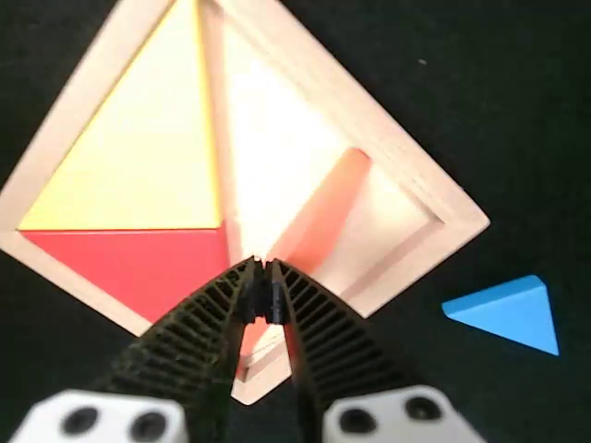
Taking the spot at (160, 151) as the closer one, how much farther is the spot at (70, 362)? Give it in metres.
0.044 meters
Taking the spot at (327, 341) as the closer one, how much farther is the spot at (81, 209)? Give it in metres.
0.041 meters
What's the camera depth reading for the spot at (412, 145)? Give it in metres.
0.127 meters
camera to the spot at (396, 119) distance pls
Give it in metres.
0.126 meters
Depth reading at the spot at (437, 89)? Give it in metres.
0.121 meters
